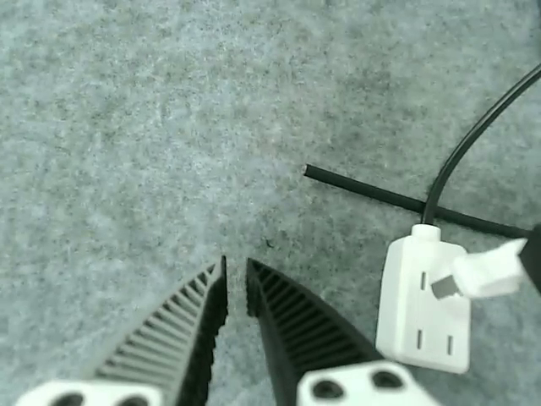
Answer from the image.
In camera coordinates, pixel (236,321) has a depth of 15.8 centimeters.
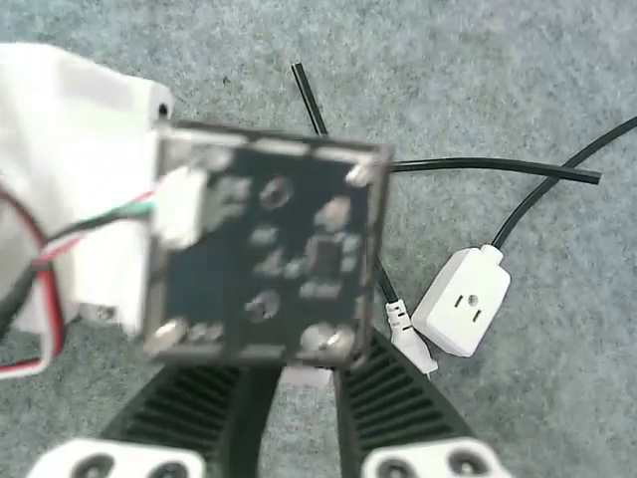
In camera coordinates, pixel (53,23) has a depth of 21.1 centimeters.
